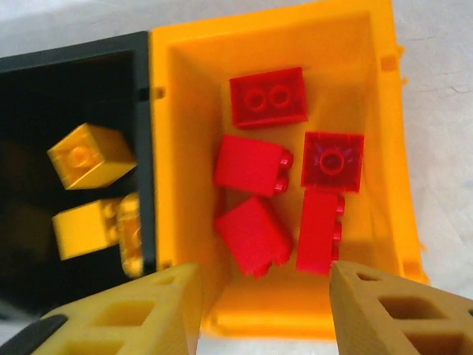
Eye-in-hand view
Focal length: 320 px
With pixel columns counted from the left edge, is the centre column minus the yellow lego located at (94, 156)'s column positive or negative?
positive
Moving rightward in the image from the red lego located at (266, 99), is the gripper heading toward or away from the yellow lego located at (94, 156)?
away from
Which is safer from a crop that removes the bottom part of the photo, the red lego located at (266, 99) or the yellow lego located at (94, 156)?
the red lego
